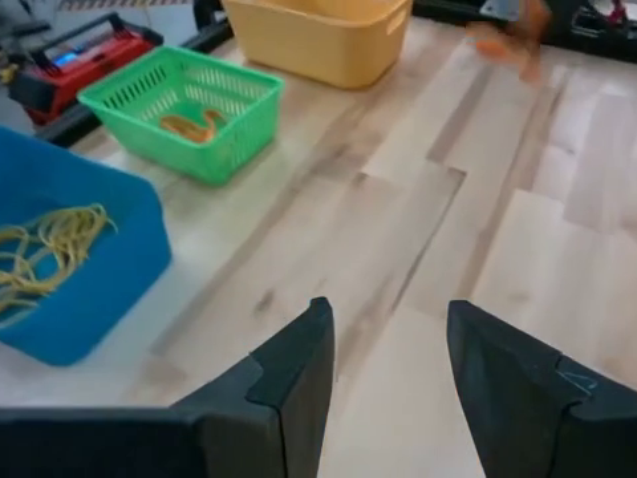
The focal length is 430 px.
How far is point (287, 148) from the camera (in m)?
0.416
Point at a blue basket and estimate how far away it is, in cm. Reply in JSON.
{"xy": [1, 177], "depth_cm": 35.2}
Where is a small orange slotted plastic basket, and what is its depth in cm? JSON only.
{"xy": [329, 40], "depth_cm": 42.9}
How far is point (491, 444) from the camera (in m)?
0.080
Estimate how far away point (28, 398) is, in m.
0.262
